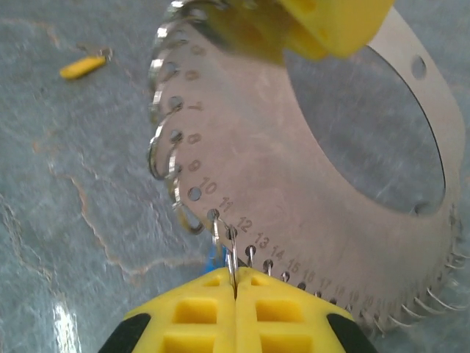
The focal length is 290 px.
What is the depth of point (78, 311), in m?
0.152
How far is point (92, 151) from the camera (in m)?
0.222
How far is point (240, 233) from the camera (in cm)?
10.3
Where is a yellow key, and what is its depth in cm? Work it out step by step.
Pixel: (85, 65)
Opposite edges: (63, 76), (104, 56)
Span in pixels = sqrt((104 - 63)^2 + (76 - 56)^2) = 46 px
Actual span: about 4.8 cm
Depth = focal length * actual span / span in pixels = 290 * 4.8 / 46 = 30.3 cm
